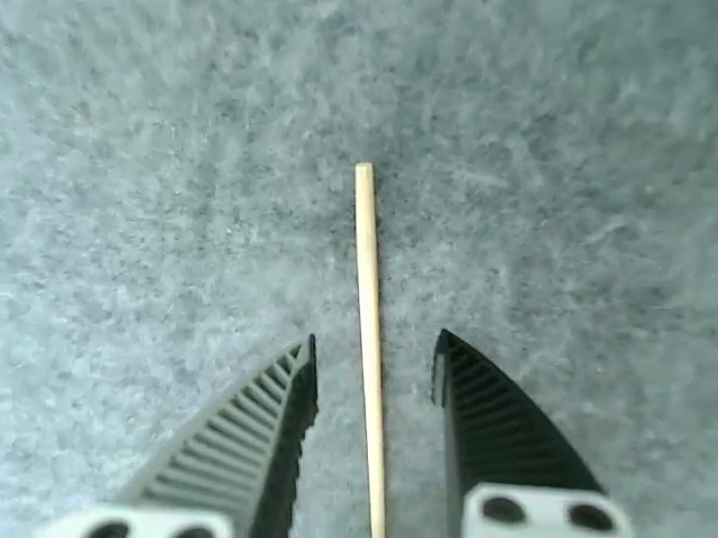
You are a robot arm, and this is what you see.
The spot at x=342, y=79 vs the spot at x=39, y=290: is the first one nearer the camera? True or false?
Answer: True.
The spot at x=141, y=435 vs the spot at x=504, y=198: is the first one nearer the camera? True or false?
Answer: False.
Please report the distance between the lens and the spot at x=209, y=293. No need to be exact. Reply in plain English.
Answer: That's 15cm.
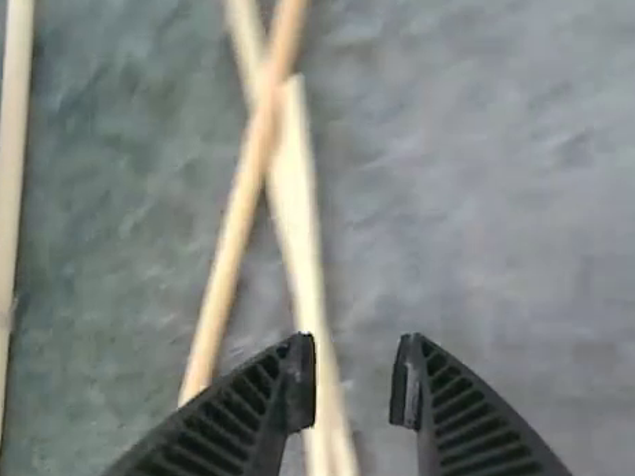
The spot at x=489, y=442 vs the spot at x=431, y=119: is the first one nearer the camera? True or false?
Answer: True.
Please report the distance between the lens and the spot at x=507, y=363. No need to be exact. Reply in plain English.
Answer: That's 16cm.
